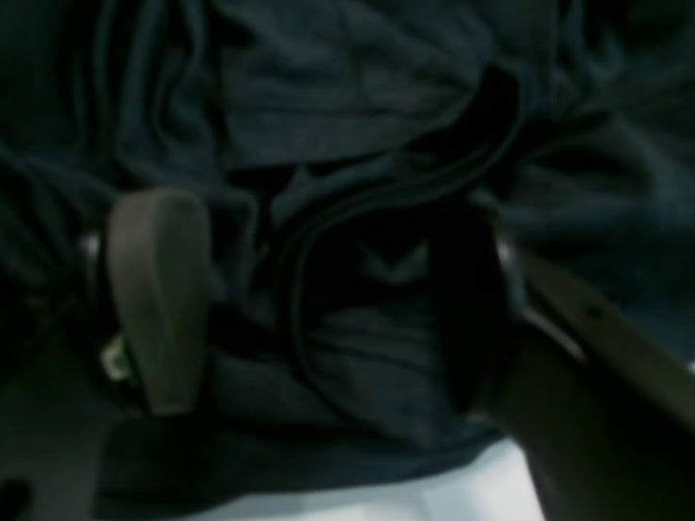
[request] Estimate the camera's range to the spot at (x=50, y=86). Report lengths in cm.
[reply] The spot at (x=50, y=86) sits about 15.1 cm away.
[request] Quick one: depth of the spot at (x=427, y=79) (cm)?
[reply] Around 14.7 cm.
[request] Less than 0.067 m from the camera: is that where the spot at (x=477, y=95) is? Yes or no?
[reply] no
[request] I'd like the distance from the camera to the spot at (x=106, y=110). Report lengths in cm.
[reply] The depth is 14.7 cm.
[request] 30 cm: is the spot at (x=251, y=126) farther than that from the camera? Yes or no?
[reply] no
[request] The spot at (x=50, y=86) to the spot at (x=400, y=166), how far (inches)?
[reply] Just about 4.2 in.
